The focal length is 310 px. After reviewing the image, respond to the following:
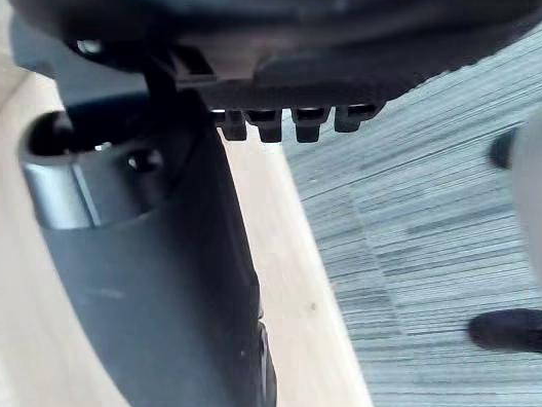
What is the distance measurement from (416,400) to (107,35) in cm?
74.4

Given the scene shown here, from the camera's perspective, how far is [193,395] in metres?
0.06

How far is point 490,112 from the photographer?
47.8 centimetres

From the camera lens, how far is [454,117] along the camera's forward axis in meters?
0.50

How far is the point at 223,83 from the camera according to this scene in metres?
0.06

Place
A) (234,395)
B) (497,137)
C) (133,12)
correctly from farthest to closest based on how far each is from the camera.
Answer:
(497,137), (234,395), (133,12)

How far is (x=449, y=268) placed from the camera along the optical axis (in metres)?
0.54

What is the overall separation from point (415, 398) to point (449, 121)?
512mm

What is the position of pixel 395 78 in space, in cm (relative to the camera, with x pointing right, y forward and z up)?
(2.5, 6.2, 2.5)

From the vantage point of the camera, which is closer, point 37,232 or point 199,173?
point 199,173

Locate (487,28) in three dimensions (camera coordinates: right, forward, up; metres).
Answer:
(0.035, 0.048, 0.028)

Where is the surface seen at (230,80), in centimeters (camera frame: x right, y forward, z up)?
(-0.8, 6.2, 2.5)

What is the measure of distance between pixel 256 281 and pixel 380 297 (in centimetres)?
58.9

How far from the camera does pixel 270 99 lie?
73 millimetres

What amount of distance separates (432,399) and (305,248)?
1.175ft

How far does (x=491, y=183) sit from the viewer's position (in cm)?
49.3

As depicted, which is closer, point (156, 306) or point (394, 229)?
point (156, 306)

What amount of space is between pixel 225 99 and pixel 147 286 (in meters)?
0.04

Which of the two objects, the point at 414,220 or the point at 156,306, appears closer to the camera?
the point at 156,306

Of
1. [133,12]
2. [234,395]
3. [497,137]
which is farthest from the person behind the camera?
[497,137]

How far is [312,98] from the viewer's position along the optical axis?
0.244 ft

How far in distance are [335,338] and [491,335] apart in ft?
0.85

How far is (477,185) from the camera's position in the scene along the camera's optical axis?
502mm
